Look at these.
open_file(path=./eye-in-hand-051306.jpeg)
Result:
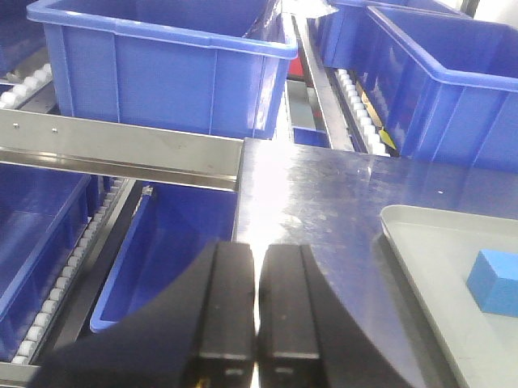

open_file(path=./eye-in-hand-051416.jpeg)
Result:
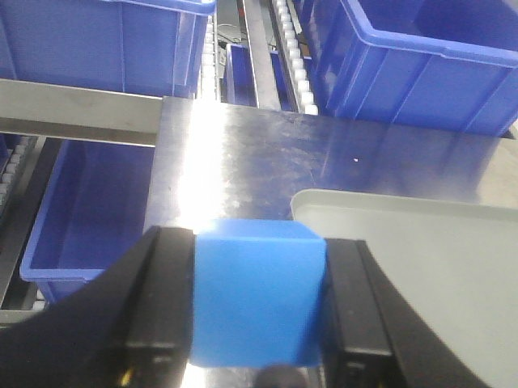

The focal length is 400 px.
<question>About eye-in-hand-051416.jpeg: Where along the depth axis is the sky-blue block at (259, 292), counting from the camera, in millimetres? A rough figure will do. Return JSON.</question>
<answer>{"result_mm": 103}</answer>
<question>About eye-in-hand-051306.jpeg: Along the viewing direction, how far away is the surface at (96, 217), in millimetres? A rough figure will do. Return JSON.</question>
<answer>{"result_mm": 1188}</answer>
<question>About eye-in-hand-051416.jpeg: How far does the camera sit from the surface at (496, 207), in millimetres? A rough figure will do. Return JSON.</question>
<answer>{"result_mm": 470}</answer>
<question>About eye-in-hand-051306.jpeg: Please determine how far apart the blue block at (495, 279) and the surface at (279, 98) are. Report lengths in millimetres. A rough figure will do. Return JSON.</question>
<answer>{"result_mm": 355}</answer>
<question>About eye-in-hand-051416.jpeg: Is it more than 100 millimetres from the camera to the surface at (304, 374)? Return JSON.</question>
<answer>{"result": true}</answer>
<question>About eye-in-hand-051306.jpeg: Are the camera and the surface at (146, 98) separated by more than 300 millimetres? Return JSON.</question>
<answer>{"result": true}</answer>
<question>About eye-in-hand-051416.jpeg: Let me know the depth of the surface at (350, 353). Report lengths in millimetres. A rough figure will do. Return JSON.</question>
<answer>{"result_mm": 77}</answer>
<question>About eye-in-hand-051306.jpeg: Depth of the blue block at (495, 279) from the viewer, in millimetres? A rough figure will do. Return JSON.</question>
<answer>{"result_mm": 295}</answer>
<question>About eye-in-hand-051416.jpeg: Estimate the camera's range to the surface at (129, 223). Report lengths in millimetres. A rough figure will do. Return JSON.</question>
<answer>{"result_mm": 1002}</answer>
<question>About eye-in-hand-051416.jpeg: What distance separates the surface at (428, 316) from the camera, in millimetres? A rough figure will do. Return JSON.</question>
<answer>{"result_mm": 351}</answer>
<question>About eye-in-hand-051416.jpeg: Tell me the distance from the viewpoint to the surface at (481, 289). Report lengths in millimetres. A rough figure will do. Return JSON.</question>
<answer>{"result_mm": 388}</answer>
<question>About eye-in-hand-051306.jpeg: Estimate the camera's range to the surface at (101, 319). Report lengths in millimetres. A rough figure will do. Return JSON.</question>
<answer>{"result_mm": 757}</answer>
